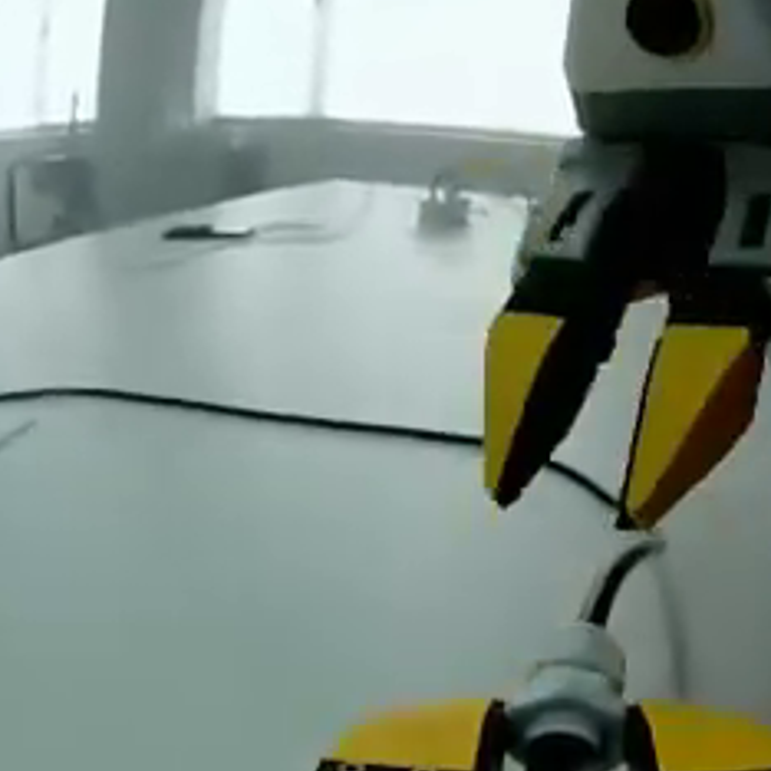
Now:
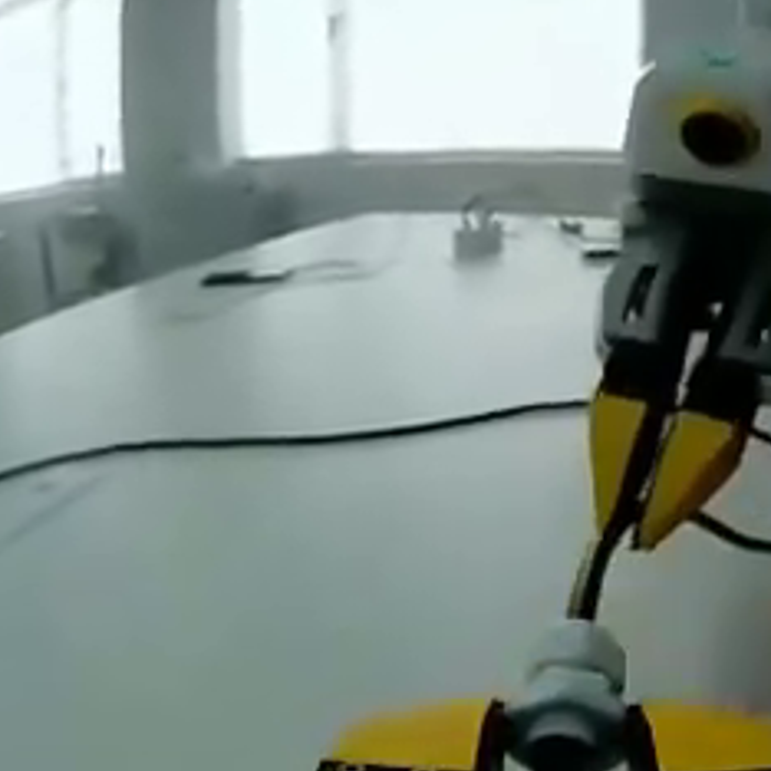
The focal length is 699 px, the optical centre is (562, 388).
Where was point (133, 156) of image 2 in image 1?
[108, 105]
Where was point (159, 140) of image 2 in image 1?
[136, 91]
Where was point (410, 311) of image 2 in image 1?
[370, 279]
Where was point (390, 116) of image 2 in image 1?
[367, 85]
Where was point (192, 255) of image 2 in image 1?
[157, 208]
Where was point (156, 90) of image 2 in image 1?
[138, 40]
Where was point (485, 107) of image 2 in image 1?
[465, 84]
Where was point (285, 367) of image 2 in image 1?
[239, 325]
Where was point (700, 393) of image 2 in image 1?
moved
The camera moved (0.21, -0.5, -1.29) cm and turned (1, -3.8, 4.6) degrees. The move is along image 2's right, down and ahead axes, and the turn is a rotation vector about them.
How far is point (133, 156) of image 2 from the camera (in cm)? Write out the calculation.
Match in image 1: (108, 105)
Lens distortion: too large to triangulate
Estimated depth ≈ 273.9 cm
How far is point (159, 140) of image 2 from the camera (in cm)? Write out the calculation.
Match in image 1: (136, 91)
Lens distortion: too large to triangulate
Estimated depth ≈ 267.7 cm
